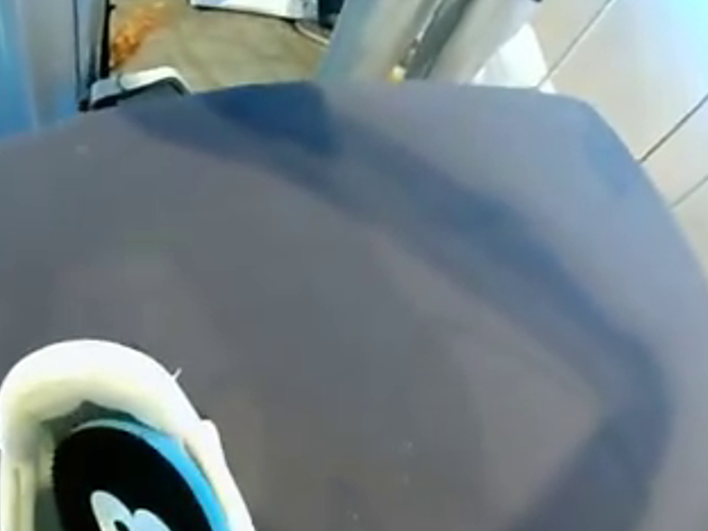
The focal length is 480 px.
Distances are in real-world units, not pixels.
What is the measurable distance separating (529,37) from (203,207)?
1879 mm

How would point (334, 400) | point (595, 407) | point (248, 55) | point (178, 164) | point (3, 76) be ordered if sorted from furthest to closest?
point (248, 55) > point (3, 76) > point (595, 407) > point (178, 164) > point (334, 400)

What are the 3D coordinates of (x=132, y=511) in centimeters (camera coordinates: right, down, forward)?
(-5.5, 6.2, 10.0)

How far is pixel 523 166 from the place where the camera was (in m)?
0.45

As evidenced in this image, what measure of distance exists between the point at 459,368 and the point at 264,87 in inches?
10.02

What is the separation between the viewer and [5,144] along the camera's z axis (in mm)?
251

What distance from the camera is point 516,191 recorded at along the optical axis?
420mm

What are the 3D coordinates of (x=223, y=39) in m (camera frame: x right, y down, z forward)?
(-0.447, -0.932, 1.742)

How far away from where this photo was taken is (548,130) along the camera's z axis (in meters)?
0.54

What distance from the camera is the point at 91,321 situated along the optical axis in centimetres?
21.1

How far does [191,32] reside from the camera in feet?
5.61

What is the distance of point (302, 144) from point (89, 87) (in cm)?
59.1

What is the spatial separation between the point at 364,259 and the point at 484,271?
0.321ft

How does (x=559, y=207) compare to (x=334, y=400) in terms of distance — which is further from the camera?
(x=559, y=207)

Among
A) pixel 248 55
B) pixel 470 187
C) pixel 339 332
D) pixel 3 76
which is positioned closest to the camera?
pixel 339 332

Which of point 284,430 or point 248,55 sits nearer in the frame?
point 284,430

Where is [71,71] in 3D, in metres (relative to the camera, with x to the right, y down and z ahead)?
(-0.365, -0.302, 0.560)

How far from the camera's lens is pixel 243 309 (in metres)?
0.25

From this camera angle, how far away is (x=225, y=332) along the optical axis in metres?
0.24

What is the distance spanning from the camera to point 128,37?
5.066 feet

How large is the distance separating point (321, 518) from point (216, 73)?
1665 mm

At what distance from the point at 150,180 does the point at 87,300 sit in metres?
0.09

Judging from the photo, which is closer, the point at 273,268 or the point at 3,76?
the point at 273,268
